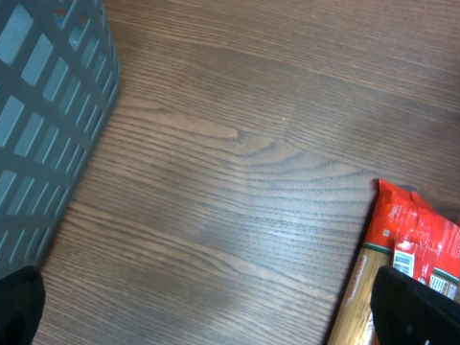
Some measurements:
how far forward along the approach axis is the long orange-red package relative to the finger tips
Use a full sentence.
The forward distance from the fingertips along the approach axis to the long orange-red package is 15.5 centimetres.
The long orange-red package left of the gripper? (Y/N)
N
